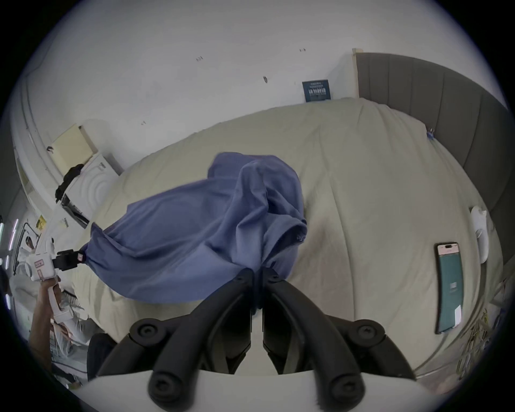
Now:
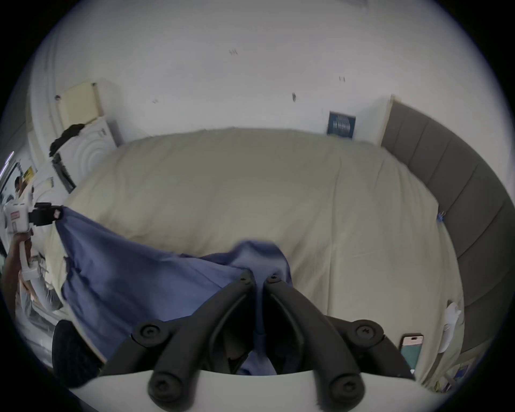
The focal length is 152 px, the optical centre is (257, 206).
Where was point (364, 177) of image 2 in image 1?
[347, 123]
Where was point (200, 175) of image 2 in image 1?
[199, 164]
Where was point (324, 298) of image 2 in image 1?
[334, 221]
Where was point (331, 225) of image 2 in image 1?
[323, 163]
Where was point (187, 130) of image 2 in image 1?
[179, 139]
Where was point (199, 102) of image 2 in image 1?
[182, 111]
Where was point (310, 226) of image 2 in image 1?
[303, 168]
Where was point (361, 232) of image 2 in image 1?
[354, 162]
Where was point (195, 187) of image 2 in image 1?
[197, 173]
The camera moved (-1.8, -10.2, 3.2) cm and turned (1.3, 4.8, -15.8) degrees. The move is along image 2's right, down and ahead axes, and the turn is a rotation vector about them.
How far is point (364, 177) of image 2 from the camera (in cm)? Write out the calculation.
Same point in image 1: (347, 123)
Lens distortion: too large to triangulate
Depth ≈ 46.8 cm
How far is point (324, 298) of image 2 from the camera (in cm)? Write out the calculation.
Same point in image 1: (334, 221)
Lens distortion: too large to triangulate
Depth ≈ 22.9 cm
